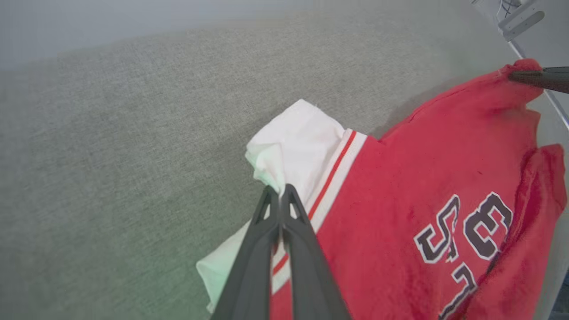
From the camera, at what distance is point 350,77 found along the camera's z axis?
236 millimetres

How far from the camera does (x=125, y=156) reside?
0.491ft

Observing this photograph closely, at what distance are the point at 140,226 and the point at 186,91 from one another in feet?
0.362

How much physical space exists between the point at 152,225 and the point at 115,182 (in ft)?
0.129

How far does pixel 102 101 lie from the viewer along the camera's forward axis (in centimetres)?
15.8

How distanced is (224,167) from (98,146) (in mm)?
88

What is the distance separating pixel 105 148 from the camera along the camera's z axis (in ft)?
0.485

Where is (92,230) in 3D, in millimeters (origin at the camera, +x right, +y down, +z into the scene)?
(-121, 39, 130)

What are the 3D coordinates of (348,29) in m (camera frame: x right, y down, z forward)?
(0.080, -0.177, 0.272)

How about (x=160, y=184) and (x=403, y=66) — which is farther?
(x=403, y=66)

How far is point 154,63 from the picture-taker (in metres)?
0.180

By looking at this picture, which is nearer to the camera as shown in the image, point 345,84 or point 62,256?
point 62,256

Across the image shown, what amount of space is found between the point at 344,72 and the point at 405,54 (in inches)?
4.58

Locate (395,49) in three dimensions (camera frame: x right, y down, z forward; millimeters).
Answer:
(145, -157, 282)

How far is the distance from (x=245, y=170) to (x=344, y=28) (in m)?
0.232

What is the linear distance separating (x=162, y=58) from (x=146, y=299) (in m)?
0.186

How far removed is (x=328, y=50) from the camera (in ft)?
0.797

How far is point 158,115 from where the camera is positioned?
16.6cm

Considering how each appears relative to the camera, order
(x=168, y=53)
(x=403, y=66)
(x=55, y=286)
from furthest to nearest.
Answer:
(x=403, y=66)
(x=168, y=53)
(x=55, y=286)

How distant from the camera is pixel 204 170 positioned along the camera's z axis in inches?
6.34

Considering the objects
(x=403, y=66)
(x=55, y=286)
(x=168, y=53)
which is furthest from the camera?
(x=403, y=66)

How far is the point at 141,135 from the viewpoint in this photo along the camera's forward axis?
157mm

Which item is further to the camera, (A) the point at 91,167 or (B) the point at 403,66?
(B) the point at 403,66
